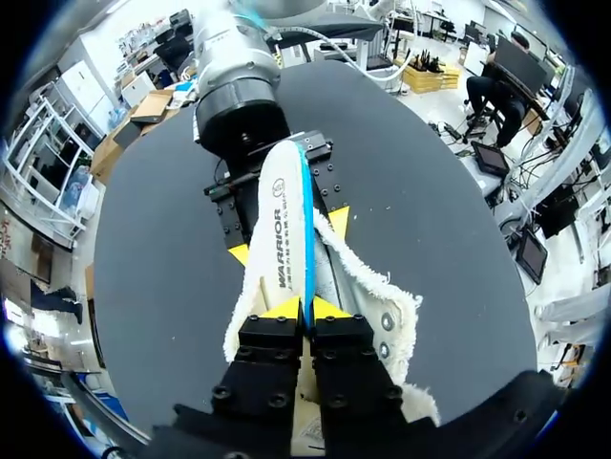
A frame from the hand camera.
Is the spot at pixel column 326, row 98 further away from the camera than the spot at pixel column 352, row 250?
yes
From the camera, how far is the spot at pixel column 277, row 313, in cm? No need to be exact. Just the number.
9
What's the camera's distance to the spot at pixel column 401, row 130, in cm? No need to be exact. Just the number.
26
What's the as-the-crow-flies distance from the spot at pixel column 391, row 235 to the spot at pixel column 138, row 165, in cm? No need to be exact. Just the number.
49
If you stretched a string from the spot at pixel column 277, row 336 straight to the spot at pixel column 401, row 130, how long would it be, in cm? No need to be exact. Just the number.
30
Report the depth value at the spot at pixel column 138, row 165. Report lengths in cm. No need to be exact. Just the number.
31
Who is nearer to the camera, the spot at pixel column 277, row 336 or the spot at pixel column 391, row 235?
spot at pixel column 277, row 336
